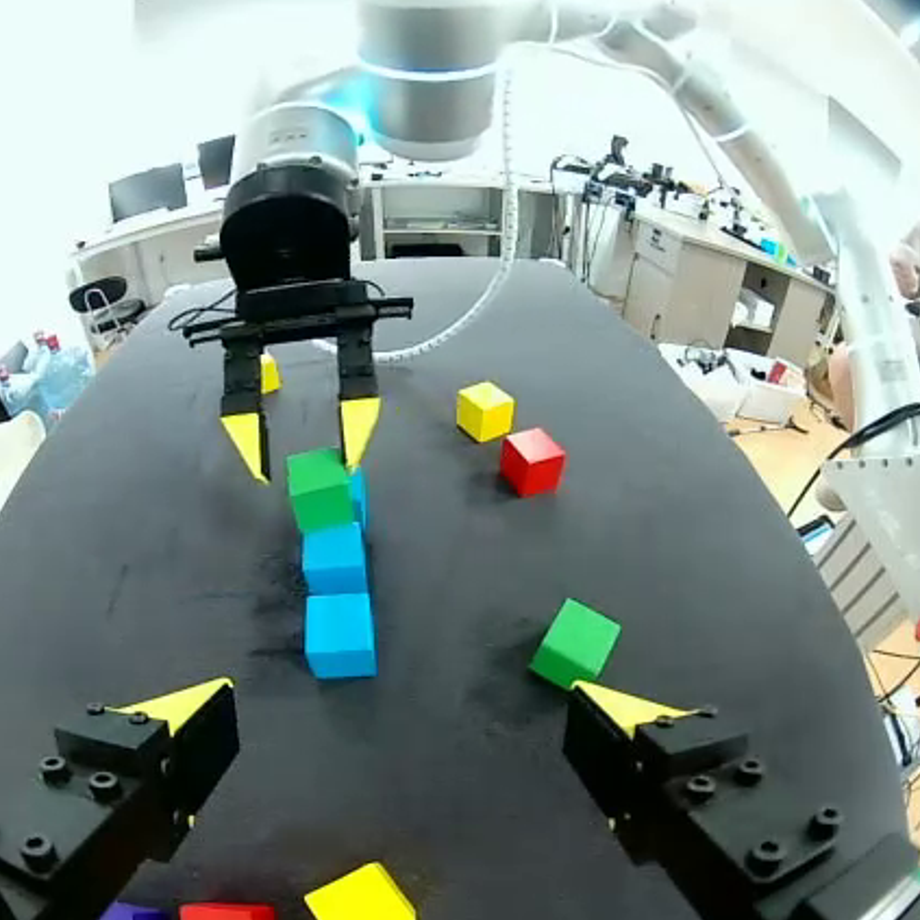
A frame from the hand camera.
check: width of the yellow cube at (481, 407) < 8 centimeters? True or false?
true
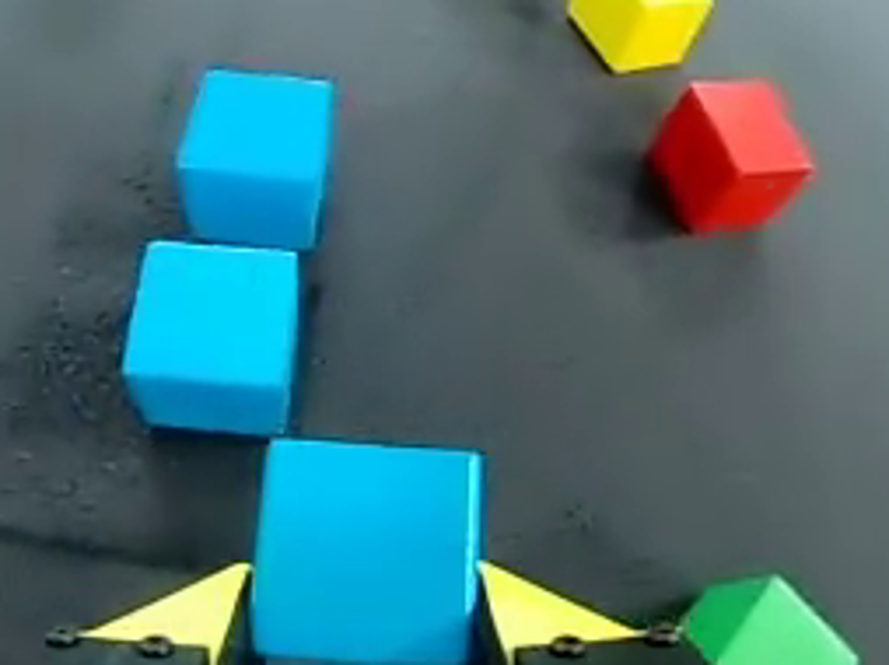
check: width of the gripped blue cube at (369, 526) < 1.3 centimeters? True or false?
false
